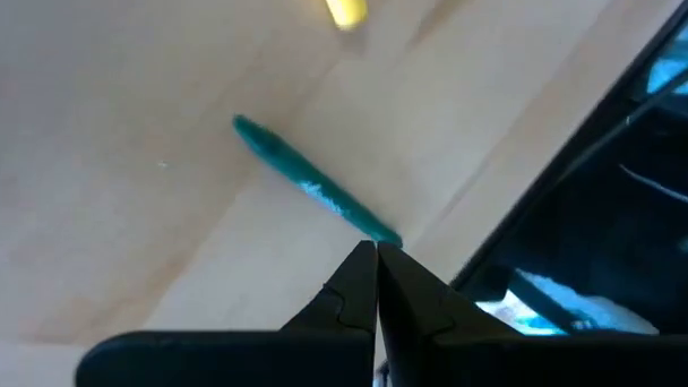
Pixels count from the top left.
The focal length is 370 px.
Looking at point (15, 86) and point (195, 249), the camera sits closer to point (15, 86).
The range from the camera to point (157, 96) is 3.4 inches.
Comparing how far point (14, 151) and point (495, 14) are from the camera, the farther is point (495, 14).
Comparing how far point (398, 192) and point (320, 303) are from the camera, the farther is point (398, 192).
